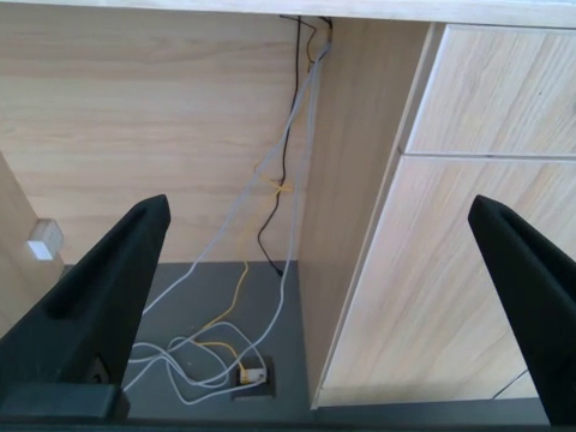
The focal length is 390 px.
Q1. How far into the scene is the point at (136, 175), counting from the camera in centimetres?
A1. 102.6 centimeters.

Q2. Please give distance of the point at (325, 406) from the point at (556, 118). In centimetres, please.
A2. 77.7 centimeters.

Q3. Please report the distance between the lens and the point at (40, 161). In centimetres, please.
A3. 98.5 centimeters.

